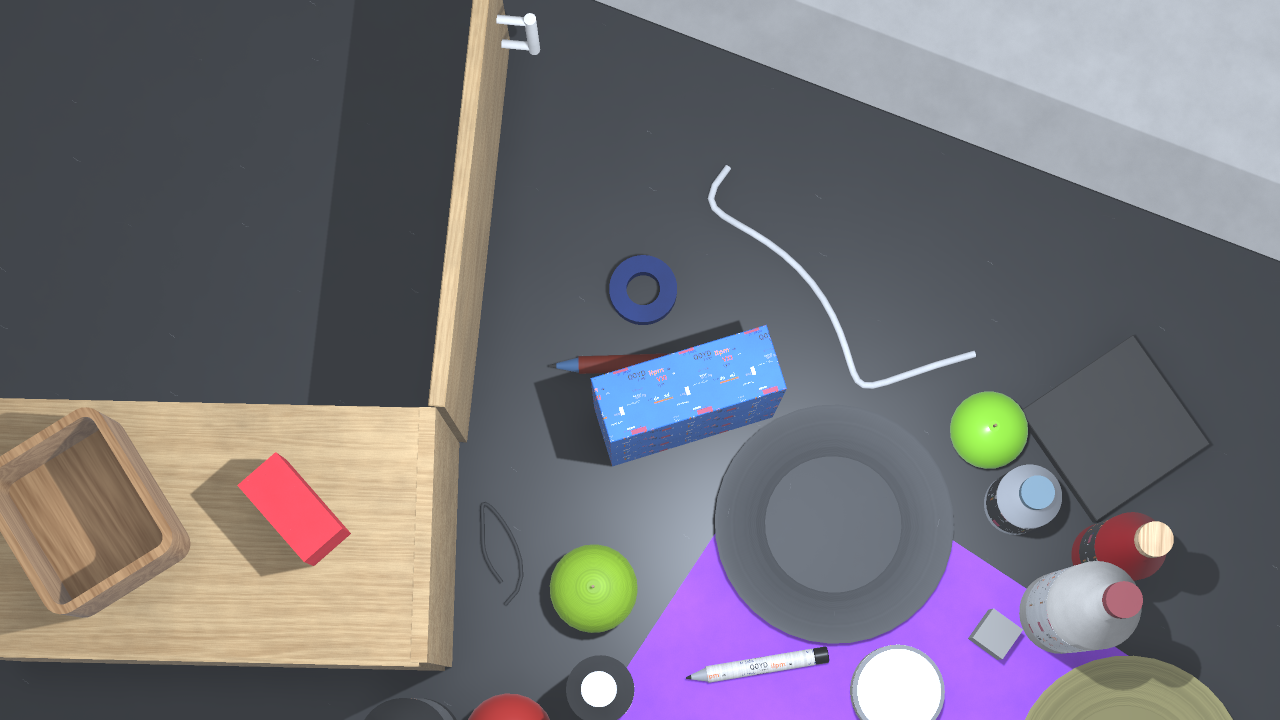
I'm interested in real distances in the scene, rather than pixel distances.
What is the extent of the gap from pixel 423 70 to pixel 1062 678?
32.94 inches

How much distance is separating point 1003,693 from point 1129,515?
0.232 metres

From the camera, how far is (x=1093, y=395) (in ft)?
7.484

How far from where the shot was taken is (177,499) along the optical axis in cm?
200.2

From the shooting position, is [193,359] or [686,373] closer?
[686,373]

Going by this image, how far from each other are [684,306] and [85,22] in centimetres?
64.3

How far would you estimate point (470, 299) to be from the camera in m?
2.171

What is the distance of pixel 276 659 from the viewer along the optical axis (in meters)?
1.984

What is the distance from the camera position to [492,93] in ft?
7.196

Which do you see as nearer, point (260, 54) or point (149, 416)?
point (149, 416)

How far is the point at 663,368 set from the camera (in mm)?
2087

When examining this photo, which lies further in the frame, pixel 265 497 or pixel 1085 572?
pixel 1085 572

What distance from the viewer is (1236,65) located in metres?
3.133

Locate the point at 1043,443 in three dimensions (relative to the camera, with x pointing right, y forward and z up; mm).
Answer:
(379, 2275, -78)

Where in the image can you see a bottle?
[600,688]

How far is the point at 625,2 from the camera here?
314.2 cm

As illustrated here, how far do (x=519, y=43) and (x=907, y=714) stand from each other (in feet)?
2.340

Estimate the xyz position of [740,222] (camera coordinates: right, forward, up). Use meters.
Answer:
(0.096, 2.318, 0.131)
